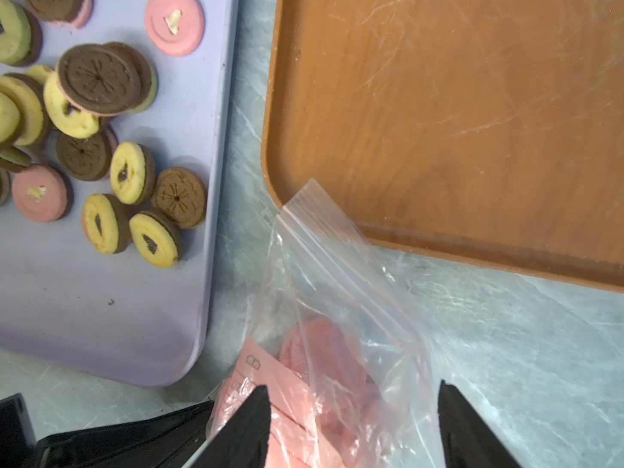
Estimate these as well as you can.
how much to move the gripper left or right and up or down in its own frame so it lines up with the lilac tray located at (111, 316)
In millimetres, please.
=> left by 154 millimetres and down by 35 millimetres
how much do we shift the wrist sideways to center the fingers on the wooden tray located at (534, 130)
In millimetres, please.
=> right by 88 millimetres
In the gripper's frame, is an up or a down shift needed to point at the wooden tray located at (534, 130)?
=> up
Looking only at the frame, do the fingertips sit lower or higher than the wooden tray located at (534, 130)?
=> lower
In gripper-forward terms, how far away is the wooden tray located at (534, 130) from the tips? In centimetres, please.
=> 8.8 centimetres
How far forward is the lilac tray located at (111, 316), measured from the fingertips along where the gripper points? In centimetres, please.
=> 7.7 centimetres
